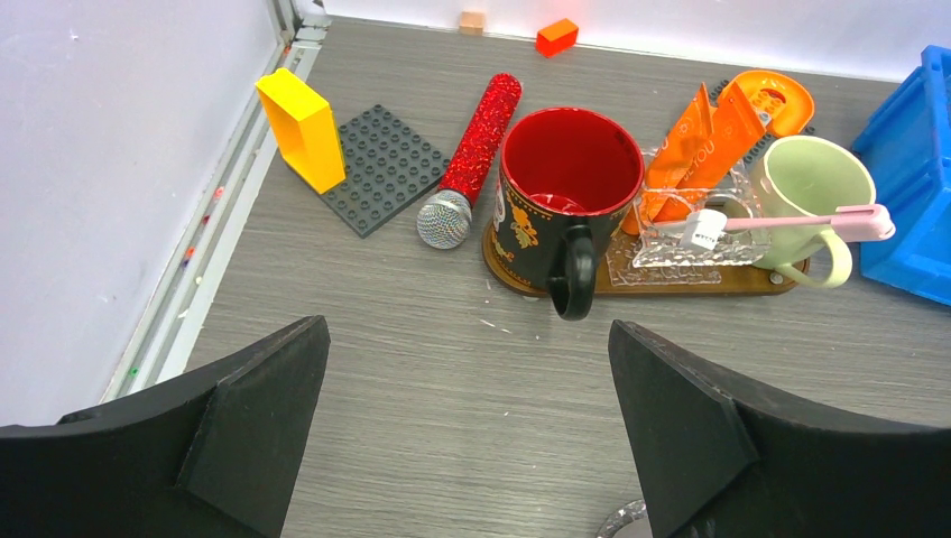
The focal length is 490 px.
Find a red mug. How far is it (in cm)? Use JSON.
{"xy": [572, 159], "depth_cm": 41.0}
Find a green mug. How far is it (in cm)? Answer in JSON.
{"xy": [810, 178], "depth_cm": 42.2}
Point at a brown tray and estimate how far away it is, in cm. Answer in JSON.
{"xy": [744, 279], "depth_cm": 43.5}
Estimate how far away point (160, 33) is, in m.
0.446
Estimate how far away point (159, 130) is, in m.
0.464
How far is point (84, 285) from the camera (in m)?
0.396
